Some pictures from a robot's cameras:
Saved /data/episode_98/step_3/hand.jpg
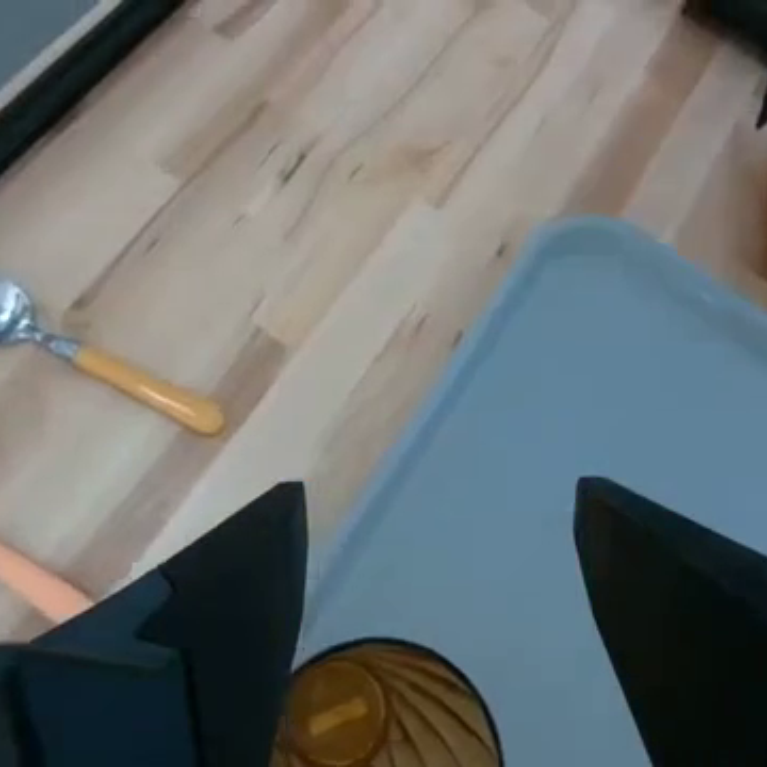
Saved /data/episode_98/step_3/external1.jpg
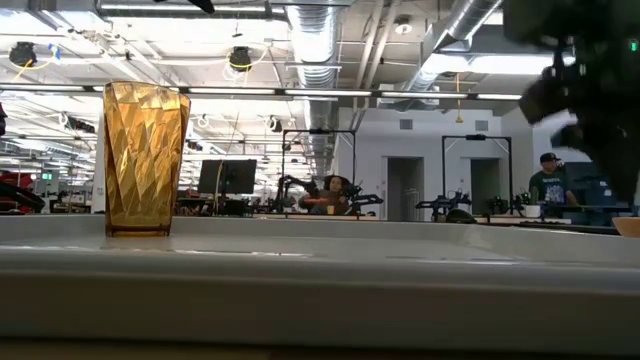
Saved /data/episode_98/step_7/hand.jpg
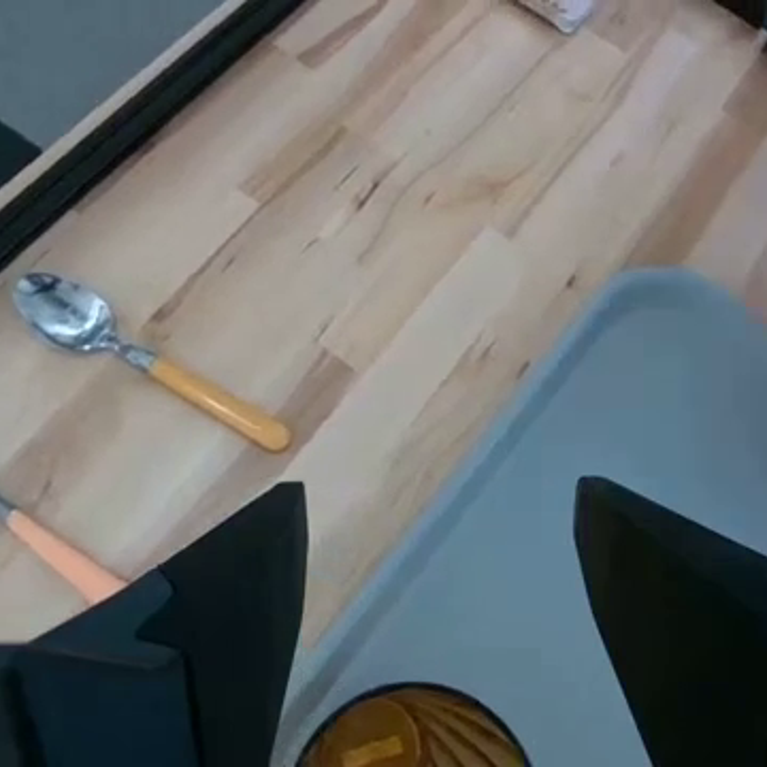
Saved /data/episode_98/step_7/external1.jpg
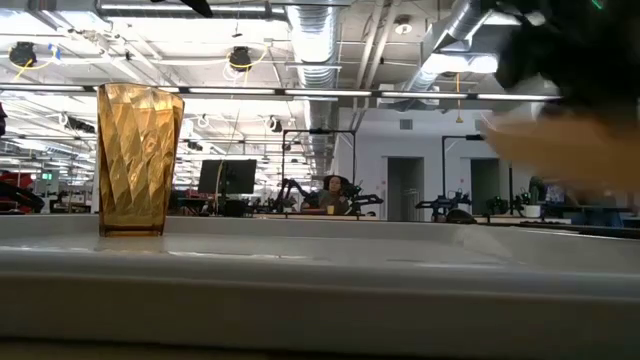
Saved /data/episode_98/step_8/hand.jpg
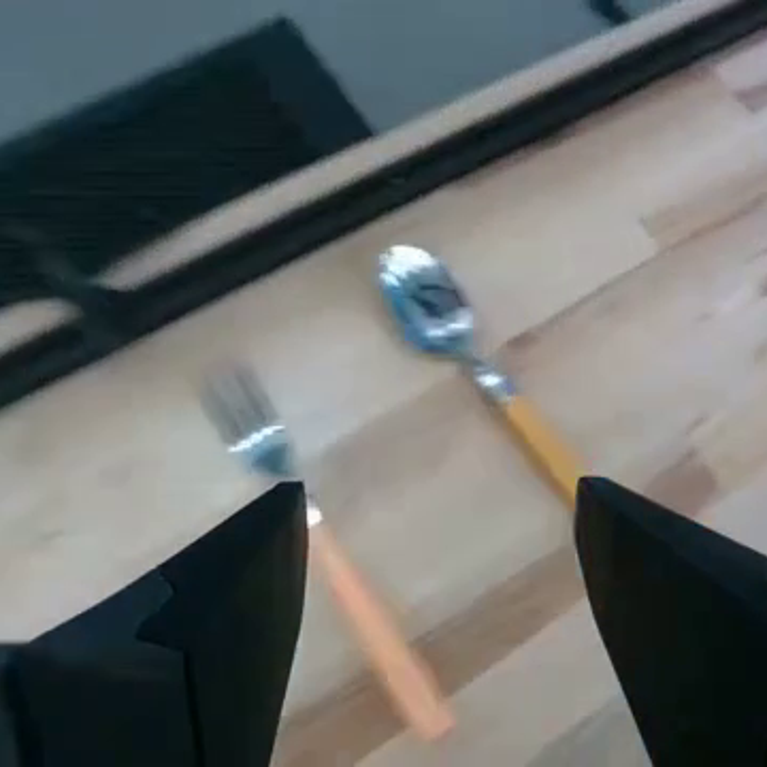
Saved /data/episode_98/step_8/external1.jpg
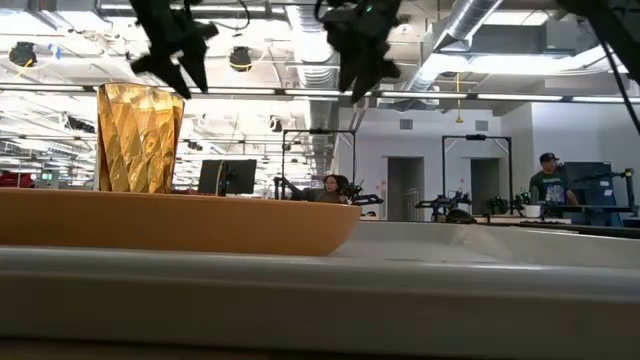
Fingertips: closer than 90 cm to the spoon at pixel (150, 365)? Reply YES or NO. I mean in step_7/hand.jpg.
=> YES.
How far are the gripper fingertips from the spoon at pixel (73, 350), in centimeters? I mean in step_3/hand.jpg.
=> 36.9 cm.
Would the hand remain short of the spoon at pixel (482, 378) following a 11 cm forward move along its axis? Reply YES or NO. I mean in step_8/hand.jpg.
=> YES.
